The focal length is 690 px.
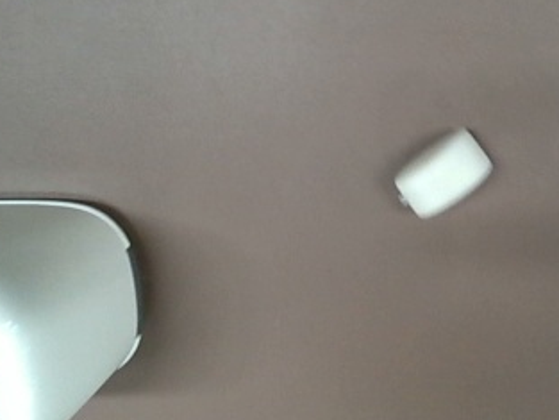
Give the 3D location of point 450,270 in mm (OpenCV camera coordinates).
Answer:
(127, 45, 499)

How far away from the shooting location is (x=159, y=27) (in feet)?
1.63

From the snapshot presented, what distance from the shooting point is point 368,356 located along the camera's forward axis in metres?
0.52

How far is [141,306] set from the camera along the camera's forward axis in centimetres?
54.0

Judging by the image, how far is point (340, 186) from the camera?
1.638 feet

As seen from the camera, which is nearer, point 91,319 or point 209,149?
point 91,319

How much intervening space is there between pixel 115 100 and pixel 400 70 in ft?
0.67

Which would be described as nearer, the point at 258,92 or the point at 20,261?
the point at 20,261

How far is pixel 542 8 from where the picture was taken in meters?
0.45

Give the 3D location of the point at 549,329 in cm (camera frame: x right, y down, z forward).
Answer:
(20.2, 9.0, 49.6)

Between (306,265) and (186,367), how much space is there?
0.13 meters

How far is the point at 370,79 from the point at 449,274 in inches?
6.01

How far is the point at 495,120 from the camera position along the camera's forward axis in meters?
0.47

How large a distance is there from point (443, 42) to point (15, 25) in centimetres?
29.9

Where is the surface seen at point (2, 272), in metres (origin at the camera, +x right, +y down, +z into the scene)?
(-0.149, 0.034, 0.401)

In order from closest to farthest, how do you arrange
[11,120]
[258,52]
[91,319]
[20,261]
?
[20,261] < [91,319] < [258,52] < [11,120]

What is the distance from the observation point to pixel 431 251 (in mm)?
498

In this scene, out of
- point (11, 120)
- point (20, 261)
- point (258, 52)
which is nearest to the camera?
point (20, 261)

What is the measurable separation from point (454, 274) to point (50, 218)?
284 millimetres

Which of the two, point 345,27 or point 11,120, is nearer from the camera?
point 345,27

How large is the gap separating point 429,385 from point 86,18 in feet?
1.20

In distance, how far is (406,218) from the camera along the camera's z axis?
0.50 meters

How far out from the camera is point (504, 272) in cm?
49.2
